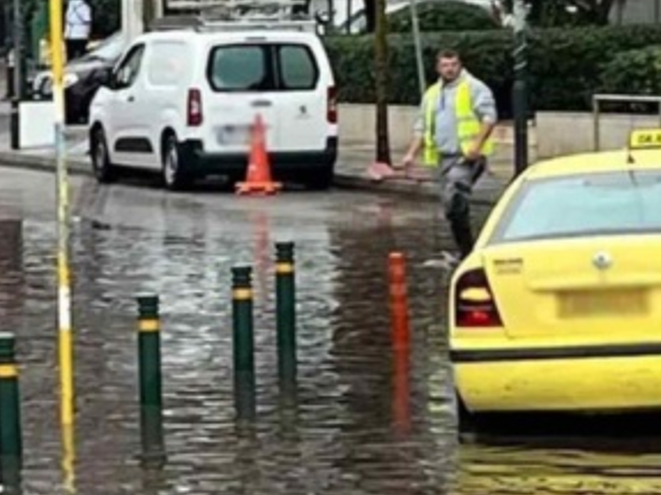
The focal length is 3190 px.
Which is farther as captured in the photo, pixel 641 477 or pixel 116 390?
pixel 116 390

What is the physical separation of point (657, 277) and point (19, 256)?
14024 millimetres

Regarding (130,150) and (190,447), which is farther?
(130,150)

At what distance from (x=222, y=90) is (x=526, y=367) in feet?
68.6

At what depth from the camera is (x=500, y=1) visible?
4577cm

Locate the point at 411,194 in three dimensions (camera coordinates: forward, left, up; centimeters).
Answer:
(3415, -86, 57)

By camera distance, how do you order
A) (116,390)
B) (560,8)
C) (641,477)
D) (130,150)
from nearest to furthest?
(641,477) < (116,390) < (130,150) < (560,8)

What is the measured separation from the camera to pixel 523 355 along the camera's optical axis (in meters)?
14.0

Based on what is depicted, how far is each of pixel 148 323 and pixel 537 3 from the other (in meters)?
28.9

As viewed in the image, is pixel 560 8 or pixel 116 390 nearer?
pixel 116 390

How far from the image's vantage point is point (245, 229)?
1166 inches

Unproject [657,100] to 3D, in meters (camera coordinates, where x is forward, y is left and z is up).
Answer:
(34.32, -3.52, 1.58)

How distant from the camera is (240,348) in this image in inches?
671

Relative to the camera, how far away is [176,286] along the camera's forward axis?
2344 centimetres

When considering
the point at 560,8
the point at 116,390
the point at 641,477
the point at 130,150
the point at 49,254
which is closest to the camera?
the point at 641,477

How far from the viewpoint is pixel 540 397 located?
1403 cm

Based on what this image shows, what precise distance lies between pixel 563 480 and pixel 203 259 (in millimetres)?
12923

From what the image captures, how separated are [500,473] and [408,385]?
339 centimetres

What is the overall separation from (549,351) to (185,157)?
21325 millimetres

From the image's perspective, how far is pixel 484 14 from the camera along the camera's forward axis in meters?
49.7

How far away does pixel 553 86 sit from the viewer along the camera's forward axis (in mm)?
40925

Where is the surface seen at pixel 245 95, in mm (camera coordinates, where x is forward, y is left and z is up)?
(34755, 929, 1656)

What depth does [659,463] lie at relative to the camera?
44.6 feet
